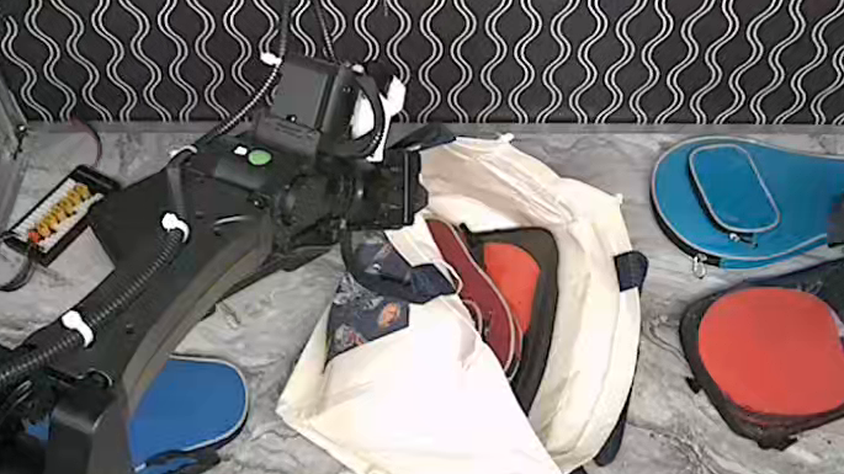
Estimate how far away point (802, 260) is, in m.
1.089
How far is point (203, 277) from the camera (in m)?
0.575
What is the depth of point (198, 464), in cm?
92.6
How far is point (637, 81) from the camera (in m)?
1.218
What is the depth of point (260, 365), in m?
1.008
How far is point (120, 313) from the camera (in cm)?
52.5
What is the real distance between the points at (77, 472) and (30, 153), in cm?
85.1
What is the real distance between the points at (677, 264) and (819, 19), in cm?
35.9
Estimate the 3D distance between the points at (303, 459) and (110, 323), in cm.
46.2
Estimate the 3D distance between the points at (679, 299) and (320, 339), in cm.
42.2
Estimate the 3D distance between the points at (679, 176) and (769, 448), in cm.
35.1
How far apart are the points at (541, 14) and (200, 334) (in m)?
0.566
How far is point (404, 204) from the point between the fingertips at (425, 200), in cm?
11.2
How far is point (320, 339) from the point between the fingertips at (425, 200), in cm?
19.3
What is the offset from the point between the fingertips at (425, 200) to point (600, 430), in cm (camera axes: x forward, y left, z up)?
-3.5, -15.9, -21.2
